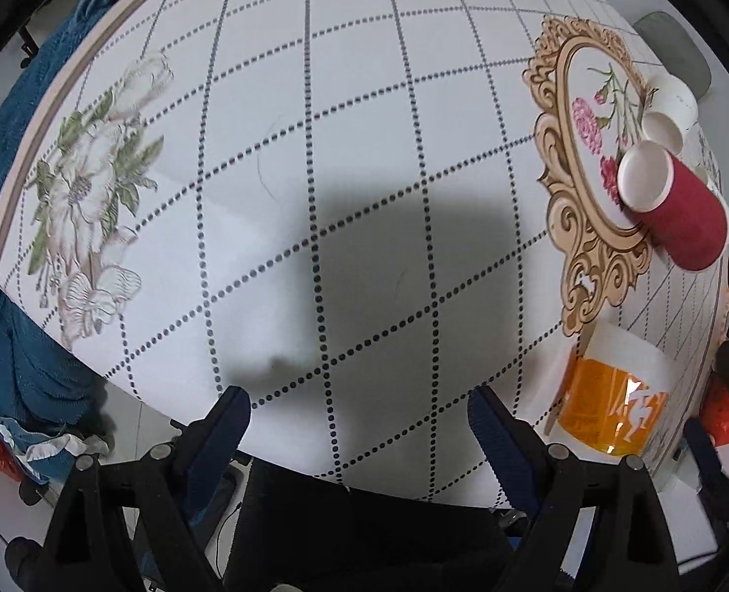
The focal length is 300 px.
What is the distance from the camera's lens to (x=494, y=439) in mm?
89

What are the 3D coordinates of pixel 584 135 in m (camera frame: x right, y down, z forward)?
(0.170, -0.124, 0.161)

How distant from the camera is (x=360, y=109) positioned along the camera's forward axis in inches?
5.46

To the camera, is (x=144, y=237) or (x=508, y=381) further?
(x=508, y=381)

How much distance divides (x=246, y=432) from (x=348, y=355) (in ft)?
0.237

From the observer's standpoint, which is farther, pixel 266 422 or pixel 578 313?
pixel 578 313

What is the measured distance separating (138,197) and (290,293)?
0.339 feet

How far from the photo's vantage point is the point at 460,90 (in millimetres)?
145

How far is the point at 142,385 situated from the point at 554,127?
1.018 ft

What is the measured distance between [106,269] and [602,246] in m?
0.326

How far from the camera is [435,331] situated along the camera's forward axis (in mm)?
154

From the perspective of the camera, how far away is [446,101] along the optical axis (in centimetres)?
14.5

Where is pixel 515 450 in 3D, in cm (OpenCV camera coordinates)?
(4.6, 4.6, 7.4)

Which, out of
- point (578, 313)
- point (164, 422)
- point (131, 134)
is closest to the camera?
point (131, 134)

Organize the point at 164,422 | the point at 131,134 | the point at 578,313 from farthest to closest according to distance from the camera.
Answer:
the point at 164,422, the point at 578,313, the point at 131,134

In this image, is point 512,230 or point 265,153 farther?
point 512,230

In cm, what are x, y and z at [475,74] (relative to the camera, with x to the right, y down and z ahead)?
(7.2, -14.2, 14.5)

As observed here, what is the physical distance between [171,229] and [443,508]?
25.9 cm

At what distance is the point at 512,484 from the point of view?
71 millimetres

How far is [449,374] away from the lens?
6.24 inches

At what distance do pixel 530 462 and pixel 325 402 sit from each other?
10.7 cm

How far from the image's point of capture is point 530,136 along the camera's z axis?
0.507 ft

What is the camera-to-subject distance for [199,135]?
0.127m
